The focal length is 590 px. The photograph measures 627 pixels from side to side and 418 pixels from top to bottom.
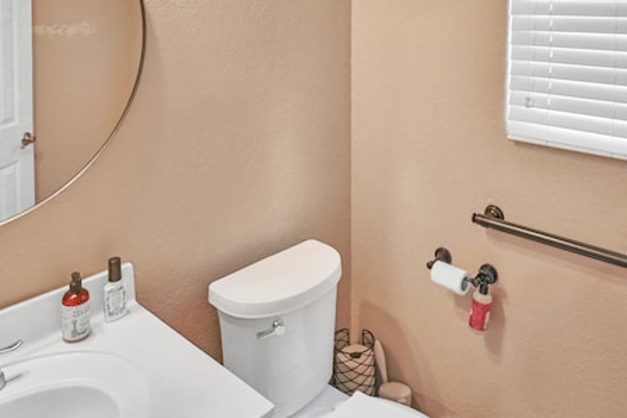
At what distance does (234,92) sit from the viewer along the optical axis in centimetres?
161

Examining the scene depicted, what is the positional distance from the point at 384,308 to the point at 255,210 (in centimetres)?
64

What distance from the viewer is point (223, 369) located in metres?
1.20

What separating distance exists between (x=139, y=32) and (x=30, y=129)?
328 mm

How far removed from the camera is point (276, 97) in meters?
1.73

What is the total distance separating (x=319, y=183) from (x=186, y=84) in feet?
2.00

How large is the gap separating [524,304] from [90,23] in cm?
134

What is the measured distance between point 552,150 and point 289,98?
2.48 ft

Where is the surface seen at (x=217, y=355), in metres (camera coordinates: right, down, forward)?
(-0.28, 0.43, 1.73)

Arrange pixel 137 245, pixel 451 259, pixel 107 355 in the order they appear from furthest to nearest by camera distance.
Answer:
pixel 451 259 → pixel 137 245 → pixel 107 355

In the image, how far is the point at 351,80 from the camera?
6.46ft

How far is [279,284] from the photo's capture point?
62.0 inches

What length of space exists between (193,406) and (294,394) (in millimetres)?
596

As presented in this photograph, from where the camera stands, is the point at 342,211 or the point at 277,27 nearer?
the point at 277,27

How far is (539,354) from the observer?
1.68 meters

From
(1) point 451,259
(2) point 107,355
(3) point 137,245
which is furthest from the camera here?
(1) point 451,259

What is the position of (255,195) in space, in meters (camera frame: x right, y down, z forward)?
(-0.17, -0.04, 1.73)

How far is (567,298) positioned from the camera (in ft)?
5.22

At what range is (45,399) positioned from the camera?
1.15 metres

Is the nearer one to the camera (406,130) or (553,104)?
(553,104)

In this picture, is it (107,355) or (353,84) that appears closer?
(107,355)

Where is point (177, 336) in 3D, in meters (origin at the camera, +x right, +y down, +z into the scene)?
(-0.30, 0.28, 1.32)

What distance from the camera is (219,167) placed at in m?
1.61
